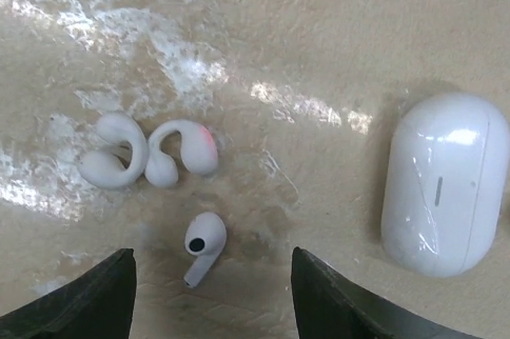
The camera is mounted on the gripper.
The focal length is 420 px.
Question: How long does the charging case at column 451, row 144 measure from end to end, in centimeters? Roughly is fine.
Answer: Approximately 6 cm.

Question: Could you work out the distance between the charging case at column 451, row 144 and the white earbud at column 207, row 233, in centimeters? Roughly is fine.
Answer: Approximately 9 cm.

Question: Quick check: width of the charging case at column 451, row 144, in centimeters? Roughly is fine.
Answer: Approximately 4 cm.

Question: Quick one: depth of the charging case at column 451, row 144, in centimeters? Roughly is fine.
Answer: Approximately 14 cm.

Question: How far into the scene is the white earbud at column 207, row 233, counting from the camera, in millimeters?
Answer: Approximately 154 mm.

